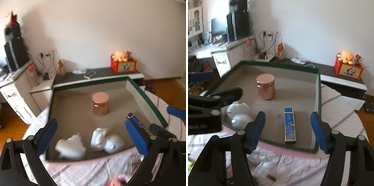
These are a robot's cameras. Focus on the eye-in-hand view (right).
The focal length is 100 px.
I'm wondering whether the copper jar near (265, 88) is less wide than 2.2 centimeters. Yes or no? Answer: no
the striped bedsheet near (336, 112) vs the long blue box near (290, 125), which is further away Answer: the striped bedsheet
